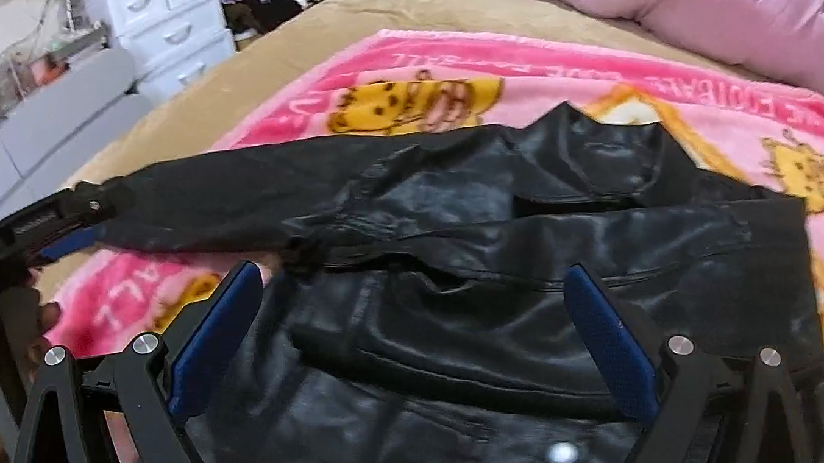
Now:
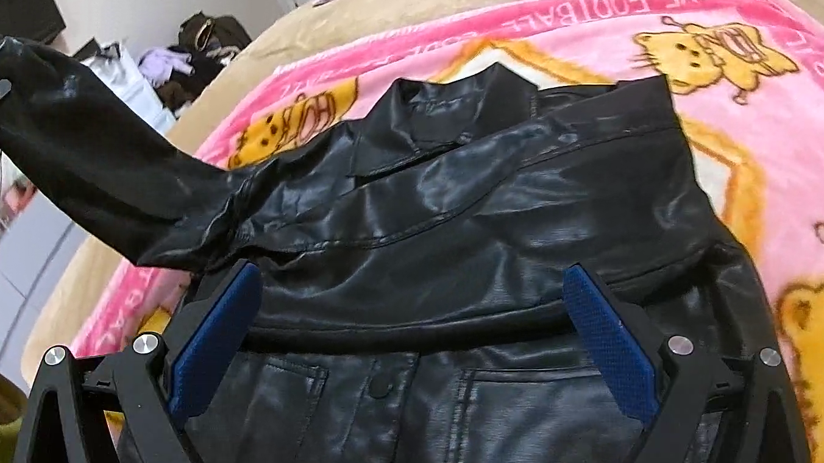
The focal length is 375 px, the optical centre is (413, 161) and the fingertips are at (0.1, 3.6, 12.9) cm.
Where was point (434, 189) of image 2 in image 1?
[617, 247]
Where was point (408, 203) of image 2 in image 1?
[594, 255]
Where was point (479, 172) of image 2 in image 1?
[664, 244]
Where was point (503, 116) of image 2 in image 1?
[673, 185]
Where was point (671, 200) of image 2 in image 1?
[800, 316]
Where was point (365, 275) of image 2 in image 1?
[538, 323]
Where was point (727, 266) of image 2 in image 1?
[823, 380]
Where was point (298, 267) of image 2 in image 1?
[461, 296]
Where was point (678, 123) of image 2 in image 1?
[808, 247]
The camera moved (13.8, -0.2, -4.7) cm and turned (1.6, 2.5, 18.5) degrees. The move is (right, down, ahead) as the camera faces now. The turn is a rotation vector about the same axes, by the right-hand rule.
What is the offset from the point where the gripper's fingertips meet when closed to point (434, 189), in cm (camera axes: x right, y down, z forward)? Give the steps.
In image 1: (617, 247)
Lens distortion: too large to triangulate
Depth ≈ 28.5 cm
Right of the camera = (x − centre x) × depth ÷ focal length = (434 − 413) × 28.5 ÷ 375 = 1.6 cm
Down from the camera = (y − centre y) × depth ÷ focal length = (189 − 161) × 28.5 ÷ 375 = 2.1 cm
From the fingertips = (right, down, depth) − fingertips = (1.6, 2.1, 28.5) − (0.1, 3.6, 12.9) = (1.5, -1.5, 15.6) cm
Would closing now pinch that exact spot? no
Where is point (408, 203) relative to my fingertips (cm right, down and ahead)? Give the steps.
In image 1: (594, 255)
Lens distortion: too large to triangulate
Depth ≈ 28.8 cm
Right of the camera = (x − centre x) × depth ÷ focal length = (408 − 413) × 28.8 ÷ 375 = -0.4 cm
Down from the camera = (y − centre y) × depth ÷ focal length = (203 − 161) × 28.8 ÷ 375 = 3.2 cm
From the fingertips = (right, down, depth) − fingertips = (-0.4, 3.2, 28.8) − (0.1, 3.6, 12.9) = (-0.5, -0.4, 15.9) cm
Would closing now pinch that exact spot? no
